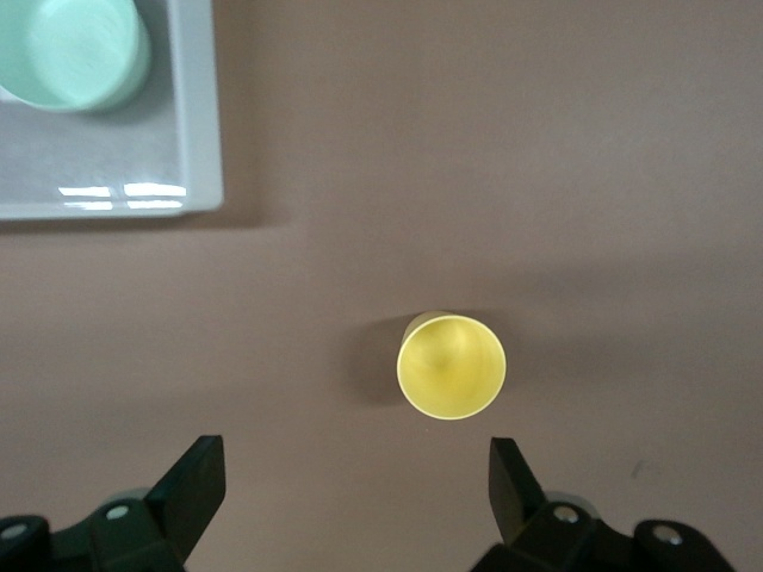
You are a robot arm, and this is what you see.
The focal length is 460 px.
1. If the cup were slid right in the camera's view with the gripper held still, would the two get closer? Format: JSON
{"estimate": "no"}
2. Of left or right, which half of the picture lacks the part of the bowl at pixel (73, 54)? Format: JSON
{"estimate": "right"}
